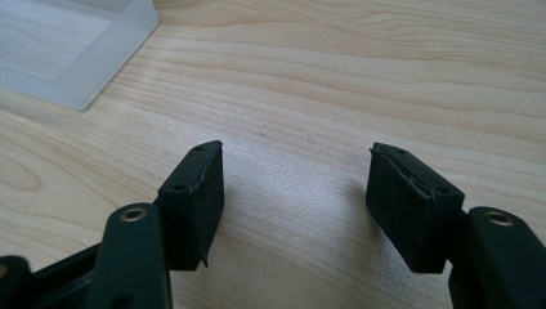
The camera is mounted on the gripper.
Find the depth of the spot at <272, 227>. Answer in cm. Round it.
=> Maybe 10 centimeters.
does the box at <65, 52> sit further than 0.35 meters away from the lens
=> No.
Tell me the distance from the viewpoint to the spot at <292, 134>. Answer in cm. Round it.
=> The spot at <292, 134> sits about 12 centimeters away.
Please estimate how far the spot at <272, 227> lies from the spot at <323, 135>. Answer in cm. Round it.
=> I'd say 5 centimeters.
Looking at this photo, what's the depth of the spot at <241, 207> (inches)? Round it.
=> The depth is 4 inches.
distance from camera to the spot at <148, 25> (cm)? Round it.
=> I'd say 15 centimeters.
